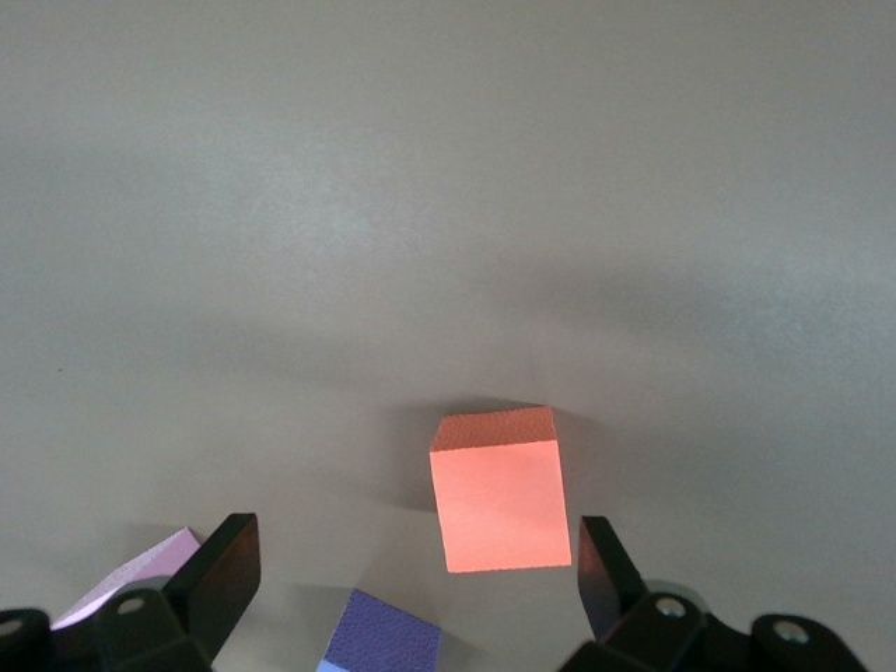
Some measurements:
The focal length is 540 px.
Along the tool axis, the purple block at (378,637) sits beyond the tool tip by 13.2 centimetres.
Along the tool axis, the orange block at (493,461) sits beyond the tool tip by 8.5 centimetres.
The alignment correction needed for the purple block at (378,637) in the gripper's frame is 3.2 centimetres left and 11.8 centimetres down.
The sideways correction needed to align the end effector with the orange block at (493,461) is 2.9 centimetres right.
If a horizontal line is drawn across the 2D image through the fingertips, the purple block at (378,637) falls below it.
